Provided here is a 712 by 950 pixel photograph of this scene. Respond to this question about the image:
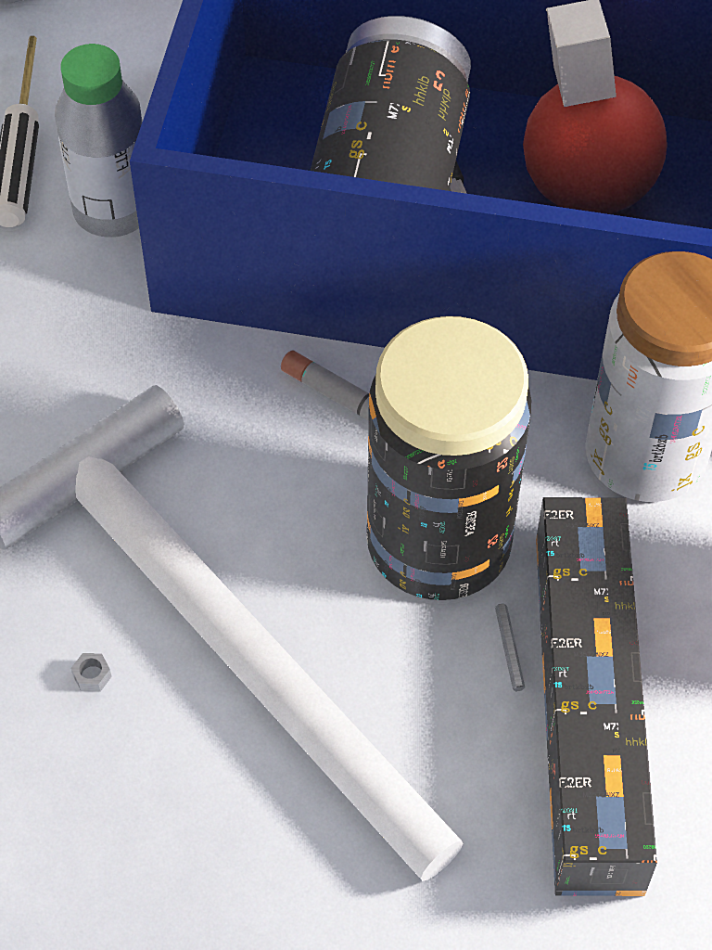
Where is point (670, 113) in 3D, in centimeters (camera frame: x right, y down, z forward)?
(18.0, -20.6, 109.8)

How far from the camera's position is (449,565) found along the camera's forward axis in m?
0.90

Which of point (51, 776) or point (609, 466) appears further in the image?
point (609, 466)

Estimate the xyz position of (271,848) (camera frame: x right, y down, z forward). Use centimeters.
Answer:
(-3.8, 16.8, 86.7)

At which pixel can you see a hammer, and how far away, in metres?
(220,615), 0.901 metres

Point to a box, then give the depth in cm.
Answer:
(593, 700), 86.0 cm

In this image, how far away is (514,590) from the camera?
36.92 inches

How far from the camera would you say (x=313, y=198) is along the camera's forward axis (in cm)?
92.3

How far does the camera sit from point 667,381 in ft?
2.86

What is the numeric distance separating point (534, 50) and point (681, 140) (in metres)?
0.10

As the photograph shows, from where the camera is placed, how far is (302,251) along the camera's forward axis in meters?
0.96

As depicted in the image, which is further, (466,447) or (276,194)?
(276,194)

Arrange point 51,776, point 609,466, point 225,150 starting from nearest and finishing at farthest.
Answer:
1. point 51,776
2. point 609,466
3. point 225,150

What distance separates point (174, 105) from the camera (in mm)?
957

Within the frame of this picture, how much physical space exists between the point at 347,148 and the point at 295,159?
0.389 ft

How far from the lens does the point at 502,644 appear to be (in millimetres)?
919

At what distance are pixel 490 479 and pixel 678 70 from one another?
13.45 inches

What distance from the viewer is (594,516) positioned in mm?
911

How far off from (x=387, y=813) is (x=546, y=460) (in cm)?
21.8
